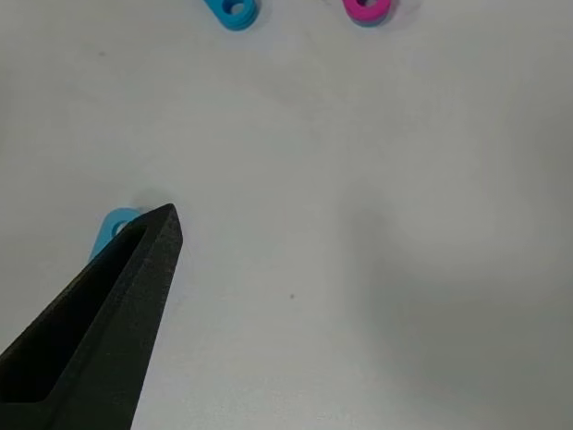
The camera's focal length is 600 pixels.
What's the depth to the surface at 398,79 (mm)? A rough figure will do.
Roughly 245 millimetres

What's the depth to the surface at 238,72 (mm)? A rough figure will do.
Roughly 265 millimetres

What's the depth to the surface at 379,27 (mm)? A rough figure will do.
Roughly 253 millimetres

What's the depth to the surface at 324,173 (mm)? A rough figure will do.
Roughly 244 millimetres

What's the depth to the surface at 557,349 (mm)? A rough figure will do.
Roughly 205 millimetres

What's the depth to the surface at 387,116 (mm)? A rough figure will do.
Roughly 243 millimetres

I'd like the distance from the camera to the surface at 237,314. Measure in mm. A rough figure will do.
Roughly 240 millimetres

